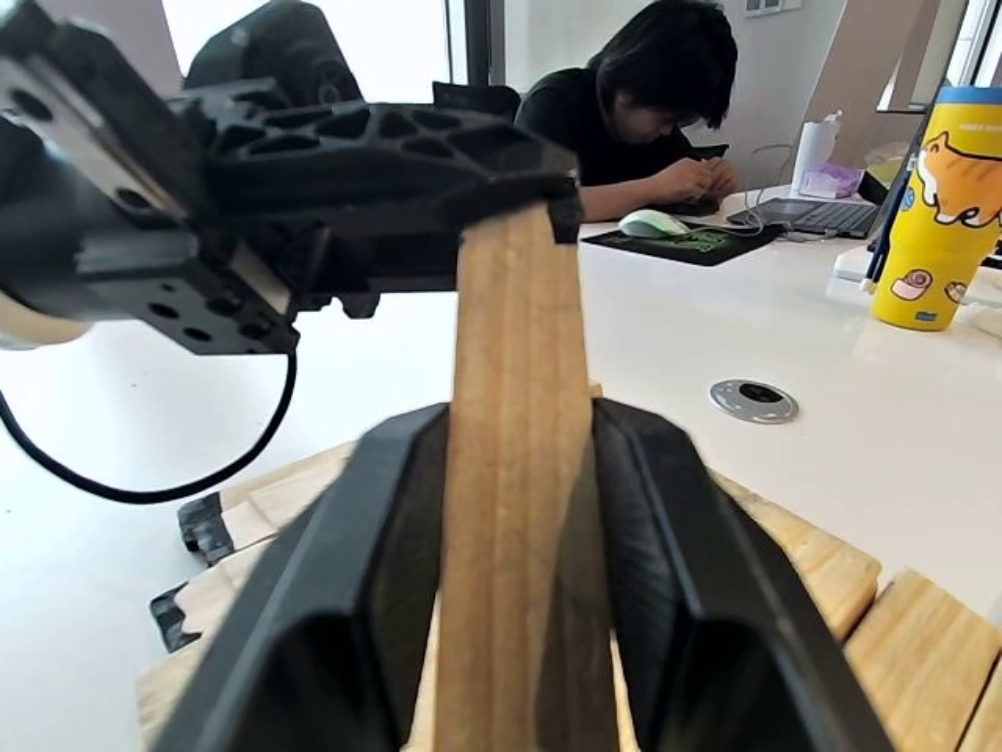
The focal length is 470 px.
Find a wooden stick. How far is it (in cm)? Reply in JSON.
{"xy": [523, 657], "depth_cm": 7.4}
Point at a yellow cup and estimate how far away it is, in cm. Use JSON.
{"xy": [944, 234], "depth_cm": 41.9}
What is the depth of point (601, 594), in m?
0.078
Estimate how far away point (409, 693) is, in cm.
6.6
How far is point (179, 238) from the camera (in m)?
0.096
